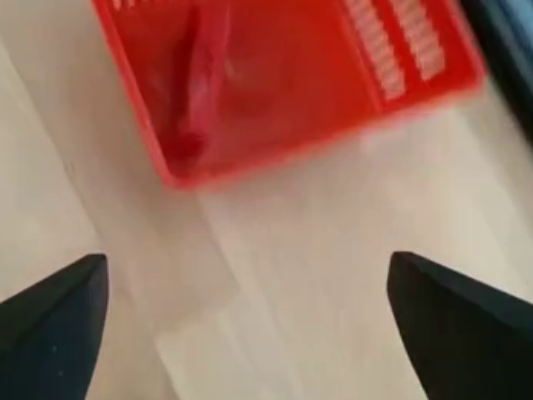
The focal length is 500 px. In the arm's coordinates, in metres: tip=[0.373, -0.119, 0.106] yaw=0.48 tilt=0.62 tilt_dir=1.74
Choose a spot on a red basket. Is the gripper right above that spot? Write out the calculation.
Red basket: pixel (273, 42)
Spot straight below the gripper: (174, 288)
Error right in the image ~ 0.049 m
Error up in the image ~ 0.126 m
Image right, in the arm's axes = (cos(yaw), sin(yaw)) = (cos(0.48), sin(0.48)) = (0.887, 0.462)
Image up, in the arm's axes = (-sin(yaw), cos(yaw)) = (-0.462, 0.887)
Move = error right * image right + error up * image up = 0.049 * (0.887, 0.462) + 0.126 * (-0.462, 0.887) = (-0.015, 0.134) m
Target = tip + move = (0.373, -0.119) + (-0.015, 0.134) = (0.358, 0.015) m
Distance to move = sqrt((-0.015)**2 + 0.134**2) = 0.135 m
Lined up (within 0.02 m)? 0.135 >= 0.02, so no
